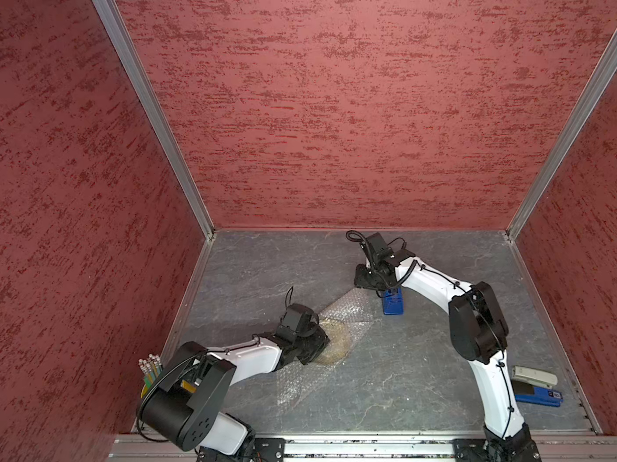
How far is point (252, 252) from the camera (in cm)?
117.4
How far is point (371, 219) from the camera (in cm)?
123.3
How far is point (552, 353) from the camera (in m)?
0.932
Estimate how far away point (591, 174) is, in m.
0.878
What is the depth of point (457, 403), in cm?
83.8
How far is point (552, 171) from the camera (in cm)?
103.4
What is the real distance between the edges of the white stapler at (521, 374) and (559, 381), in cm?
9.0
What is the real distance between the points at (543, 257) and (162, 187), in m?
1.262
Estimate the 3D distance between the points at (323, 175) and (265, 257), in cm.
36.1
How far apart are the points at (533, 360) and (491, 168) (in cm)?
61.3
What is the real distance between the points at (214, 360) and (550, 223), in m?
1.081
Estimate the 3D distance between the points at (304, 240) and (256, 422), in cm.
63.1
